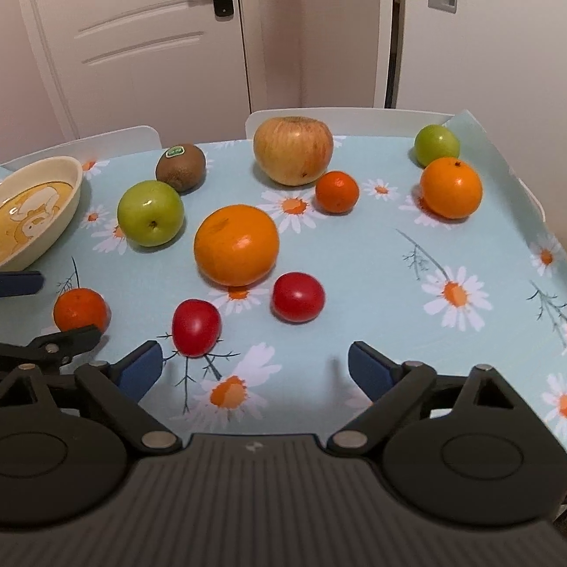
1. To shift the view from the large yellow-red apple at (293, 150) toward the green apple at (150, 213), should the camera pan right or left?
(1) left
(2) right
(1) left
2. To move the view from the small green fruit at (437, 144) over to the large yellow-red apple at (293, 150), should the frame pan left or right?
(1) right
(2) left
(2) left
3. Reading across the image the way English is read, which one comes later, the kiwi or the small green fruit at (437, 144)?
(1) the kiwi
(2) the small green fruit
(2) the small green fruit
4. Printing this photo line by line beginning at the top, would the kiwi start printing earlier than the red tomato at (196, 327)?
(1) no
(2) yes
(2) yes
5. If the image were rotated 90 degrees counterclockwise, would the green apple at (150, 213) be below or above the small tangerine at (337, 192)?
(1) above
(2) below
(2) below
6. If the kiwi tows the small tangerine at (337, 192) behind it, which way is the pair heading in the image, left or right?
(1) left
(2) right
(1) left
